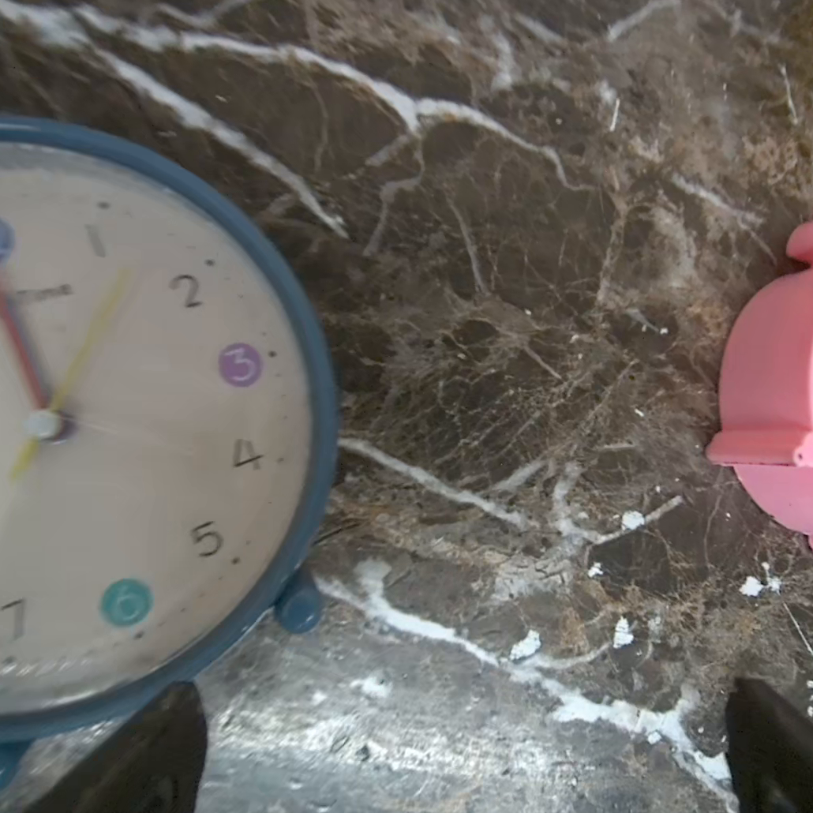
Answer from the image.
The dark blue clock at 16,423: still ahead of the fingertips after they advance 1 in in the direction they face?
yes

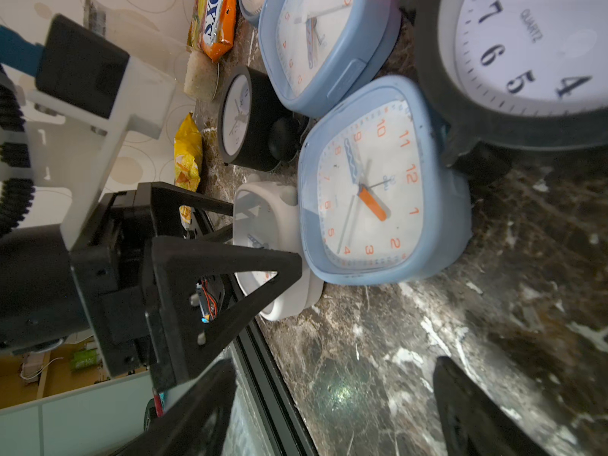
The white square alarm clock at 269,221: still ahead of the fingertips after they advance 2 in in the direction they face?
yes

